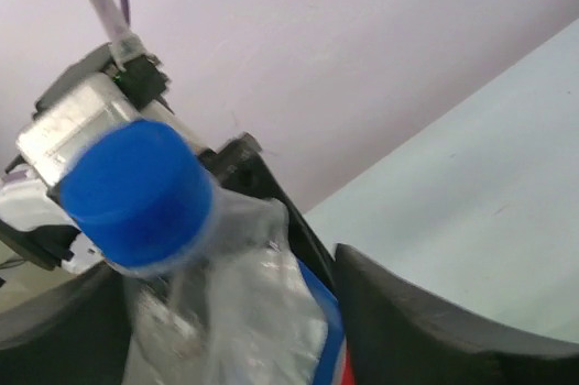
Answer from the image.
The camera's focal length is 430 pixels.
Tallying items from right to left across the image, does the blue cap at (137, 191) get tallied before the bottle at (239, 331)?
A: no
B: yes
A
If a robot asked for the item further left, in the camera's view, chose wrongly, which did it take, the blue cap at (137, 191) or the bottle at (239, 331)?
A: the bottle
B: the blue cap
A
